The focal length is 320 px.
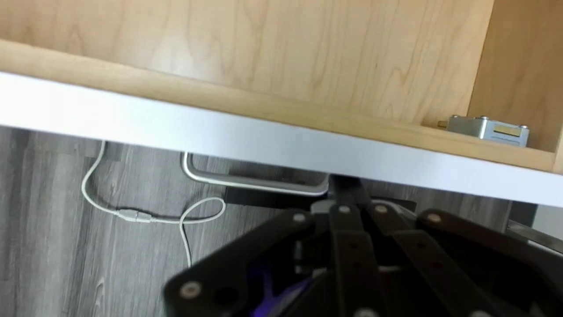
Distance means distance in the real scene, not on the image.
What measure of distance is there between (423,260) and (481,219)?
4.351ft

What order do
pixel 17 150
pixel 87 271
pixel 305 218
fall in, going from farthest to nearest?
1. pixel 87 271
2. pixel 17 150
3. pixel 305 218

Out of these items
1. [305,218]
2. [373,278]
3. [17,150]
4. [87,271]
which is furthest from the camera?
[87,271]

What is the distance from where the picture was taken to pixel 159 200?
0.88 meters

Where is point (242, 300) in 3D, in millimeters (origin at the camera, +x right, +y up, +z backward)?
(-11, -38, -87)

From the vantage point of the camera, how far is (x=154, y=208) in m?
0.88

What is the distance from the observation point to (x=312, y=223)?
0.12m

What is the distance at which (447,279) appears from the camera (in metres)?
0.08

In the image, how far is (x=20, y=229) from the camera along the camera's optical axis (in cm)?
80.9

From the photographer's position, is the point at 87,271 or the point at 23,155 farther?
the point at 87,271

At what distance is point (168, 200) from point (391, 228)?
0.85 m

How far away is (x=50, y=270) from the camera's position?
85.0cm

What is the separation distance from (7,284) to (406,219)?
1.08 metres

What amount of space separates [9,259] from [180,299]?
1.02m

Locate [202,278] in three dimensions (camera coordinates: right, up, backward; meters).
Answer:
(-0.023, -0.033, -0.090)

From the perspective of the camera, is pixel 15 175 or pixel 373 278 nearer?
pixel 373 278

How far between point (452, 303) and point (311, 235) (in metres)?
0.06

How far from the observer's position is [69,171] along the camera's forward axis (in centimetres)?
80.6

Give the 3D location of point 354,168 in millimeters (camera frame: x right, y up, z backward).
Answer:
(32, -4, -146)

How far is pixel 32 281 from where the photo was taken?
2.776 feet

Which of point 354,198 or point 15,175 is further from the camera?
point 15,175

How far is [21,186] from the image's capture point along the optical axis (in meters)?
0.79

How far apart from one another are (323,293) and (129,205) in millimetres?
889
